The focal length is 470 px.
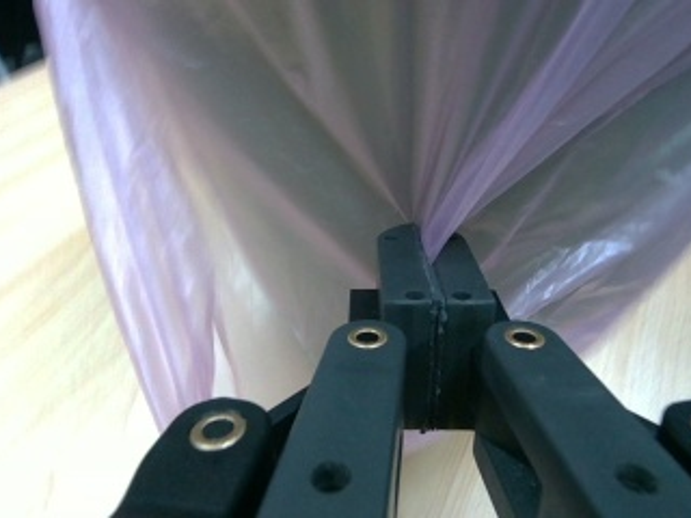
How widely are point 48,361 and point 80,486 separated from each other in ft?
0.228

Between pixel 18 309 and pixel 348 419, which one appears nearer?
pixel 348 419

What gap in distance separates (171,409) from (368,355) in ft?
0.560

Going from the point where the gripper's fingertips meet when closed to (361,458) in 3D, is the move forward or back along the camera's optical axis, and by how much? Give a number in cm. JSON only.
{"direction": "back", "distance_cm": 6.0}

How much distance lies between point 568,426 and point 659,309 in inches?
8.56

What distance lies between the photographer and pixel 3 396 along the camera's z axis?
223mm

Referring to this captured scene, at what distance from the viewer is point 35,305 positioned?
258 mm

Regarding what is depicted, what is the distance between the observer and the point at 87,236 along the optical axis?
29.4cm

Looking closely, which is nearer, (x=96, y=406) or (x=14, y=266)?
(x=96, y=406)

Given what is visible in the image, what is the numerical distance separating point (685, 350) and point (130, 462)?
253 millimetres

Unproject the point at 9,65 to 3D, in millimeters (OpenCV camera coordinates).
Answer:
(-1309, -757, 1926)

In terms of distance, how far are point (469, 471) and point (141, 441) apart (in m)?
0.136

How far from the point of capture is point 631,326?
0.221 metres

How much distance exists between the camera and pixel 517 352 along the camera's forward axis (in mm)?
71

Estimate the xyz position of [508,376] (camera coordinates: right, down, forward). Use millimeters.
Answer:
(24, 17, 66)

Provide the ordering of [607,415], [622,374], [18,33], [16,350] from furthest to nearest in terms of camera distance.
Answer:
[18,33] > [16,350] > [622,374] > [607,415]

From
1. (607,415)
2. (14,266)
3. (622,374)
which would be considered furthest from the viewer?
(14,266)

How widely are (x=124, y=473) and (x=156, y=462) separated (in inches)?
6.52

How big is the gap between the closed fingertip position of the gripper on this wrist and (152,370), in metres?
0.160

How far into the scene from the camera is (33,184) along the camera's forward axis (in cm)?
33.5

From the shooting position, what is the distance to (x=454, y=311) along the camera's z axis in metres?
0.083

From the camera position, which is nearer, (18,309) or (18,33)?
(18,309)

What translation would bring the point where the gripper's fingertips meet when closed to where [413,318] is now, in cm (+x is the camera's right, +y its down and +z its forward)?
(-0.6, 0.3, -2.9)

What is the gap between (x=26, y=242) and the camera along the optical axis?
0.964ft

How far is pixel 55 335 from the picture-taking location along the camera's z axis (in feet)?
0.801

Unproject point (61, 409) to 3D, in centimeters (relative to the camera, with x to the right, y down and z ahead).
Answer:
(-12.5, 6.6, 21.6)

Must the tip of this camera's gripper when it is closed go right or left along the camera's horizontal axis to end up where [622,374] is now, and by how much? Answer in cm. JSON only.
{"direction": "right", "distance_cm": 10.9}
